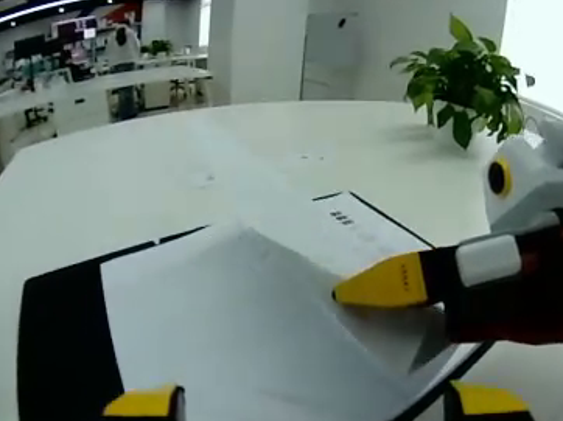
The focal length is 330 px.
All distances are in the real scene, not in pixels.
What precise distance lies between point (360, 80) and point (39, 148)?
295.9 cm

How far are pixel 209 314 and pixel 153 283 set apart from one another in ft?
0.256

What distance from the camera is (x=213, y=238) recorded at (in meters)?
0.385

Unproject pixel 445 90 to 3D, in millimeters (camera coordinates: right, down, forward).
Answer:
(426, -330, 755)

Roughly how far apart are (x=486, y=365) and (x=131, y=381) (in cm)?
30.6

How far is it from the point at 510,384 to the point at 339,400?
162 millimetres

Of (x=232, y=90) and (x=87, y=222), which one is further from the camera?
(x=232, y=90)

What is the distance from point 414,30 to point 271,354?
117.08 inches

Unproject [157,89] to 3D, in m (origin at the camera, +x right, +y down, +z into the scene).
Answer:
(-1.908, -1.866, 4.530)

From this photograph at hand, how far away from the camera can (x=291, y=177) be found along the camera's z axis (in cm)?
56.3

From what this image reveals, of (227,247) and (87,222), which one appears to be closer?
(227,247)

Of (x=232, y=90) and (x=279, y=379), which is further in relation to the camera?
(x=232, y=90)

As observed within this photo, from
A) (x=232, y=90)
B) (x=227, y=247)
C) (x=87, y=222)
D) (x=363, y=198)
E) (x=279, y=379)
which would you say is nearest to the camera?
(x=279, y=379)

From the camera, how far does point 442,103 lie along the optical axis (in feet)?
2.531

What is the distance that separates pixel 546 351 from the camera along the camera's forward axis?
0.231 metres

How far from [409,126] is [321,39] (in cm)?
275.4

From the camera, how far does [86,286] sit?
12.09 inches

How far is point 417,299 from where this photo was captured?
0.147 m

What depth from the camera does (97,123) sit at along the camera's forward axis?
1946mm

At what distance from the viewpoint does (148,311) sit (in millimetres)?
282

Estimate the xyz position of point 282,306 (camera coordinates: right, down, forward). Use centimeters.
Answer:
(0.0, 8.8, 29.0)

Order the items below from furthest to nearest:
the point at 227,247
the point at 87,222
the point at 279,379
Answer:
the point at 87,222 → the point at 227,247 → the point at 279,379

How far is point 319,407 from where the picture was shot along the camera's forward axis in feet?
0.655
